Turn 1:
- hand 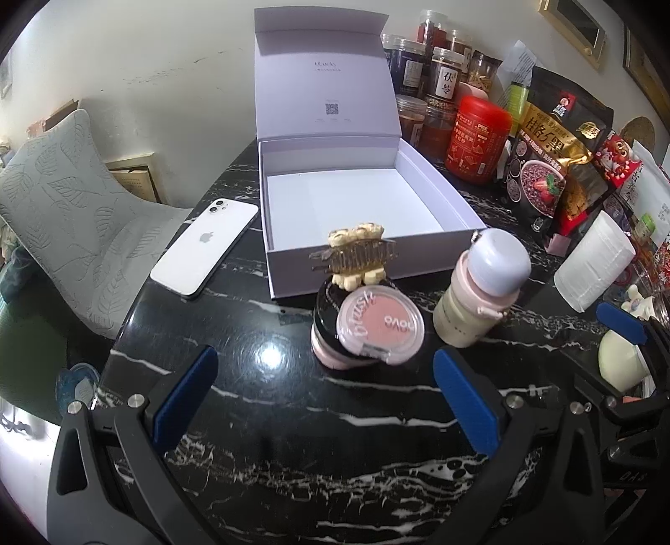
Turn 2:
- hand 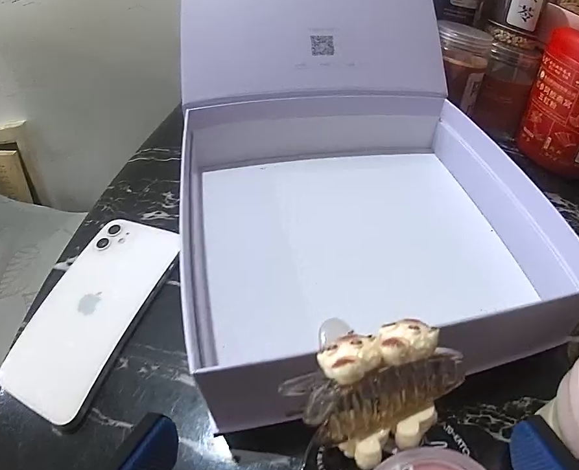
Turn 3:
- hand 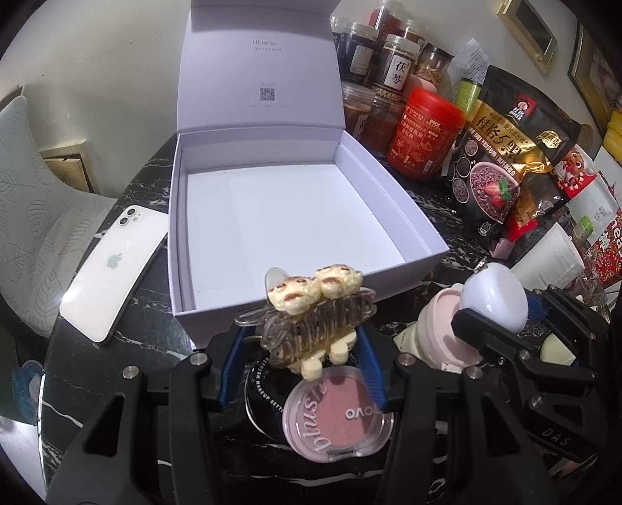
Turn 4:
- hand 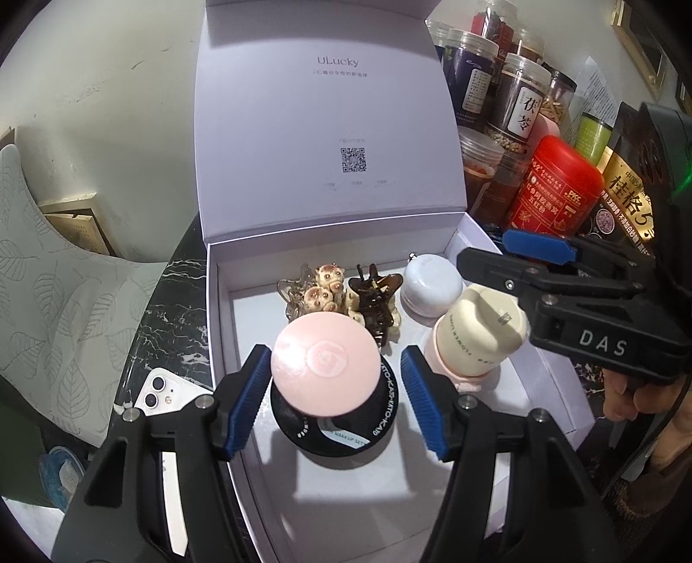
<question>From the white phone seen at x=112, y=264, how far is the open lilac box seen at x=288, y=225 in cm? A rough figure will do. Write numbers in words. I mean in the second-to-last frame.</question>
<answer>Eighteen centimetres.</answer>
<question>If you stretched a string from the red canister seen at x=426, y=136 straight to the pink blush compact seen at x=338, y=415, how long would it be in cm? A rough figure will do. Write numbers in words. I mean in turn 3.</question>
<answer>Thirty-eight centimetres.</answer>
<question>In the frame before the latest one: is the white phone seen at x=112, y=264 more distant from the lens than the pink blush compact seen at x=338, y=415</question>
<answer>Yes.</answer>
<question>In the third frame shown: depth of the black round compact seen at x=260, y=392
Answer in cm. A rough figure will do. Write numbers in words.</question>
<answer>Ten centimetres.</answer>
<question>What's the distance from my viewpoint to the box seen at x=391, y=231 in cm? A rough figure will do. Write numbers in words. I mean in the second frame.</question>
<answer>Twenty-seven centimetres.</answer>
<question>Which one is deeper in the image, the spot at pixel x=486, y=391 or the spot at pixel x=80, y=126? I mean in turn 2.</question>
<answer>The spot at pixel x=80, y=126.</answer>
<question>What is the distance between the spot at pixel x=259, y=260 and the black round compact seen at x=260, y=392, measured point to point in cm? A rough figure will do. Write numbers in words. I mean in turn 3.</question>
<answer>Thirteen centimetres.</answer>
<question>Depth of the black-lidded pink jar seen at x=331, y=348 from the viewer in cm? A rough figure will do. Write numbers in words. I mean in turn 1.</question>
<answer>Seventeen centimetres.</answer>
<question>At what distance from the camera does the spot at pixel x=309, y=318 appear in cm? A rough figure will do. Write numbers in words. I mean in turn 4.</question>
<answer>Twelve centimetres.</answer>
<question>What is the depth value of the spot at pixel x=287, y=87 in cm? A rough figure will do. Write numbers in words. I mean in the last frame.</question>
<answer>Sixteen centimetres.</answer>
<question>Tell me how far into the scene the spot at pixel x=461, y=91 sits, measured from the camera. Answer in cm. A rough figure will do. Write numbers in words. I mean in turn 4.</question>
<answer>Twenty-one centimetres.</answer>
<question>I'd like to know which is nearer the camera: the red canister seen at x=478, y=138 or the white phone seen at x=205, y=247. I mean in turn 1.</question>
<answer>The white phone.</answer>
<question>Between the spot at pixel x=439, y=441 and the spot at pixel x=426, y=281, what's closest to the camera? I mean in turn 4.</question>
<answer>The spot at pixel x=439, y=441.</answer>
